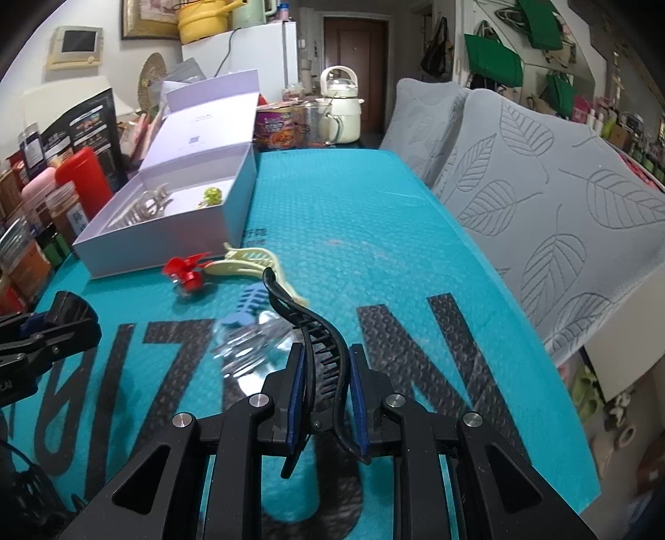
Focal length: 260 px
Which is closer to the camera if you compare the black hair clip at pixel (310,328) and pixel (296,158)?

The black hair clip at pixel (310,328).

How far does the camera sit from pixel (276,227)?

27.9 centimeters.

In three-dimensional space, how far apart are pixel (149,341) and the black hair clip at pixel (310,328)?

15.6 centimeters.

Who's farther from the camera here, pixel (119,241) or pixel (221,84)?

Pixel (221,84).

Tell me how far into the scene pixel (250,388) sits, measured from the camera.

15.3 centimeters.

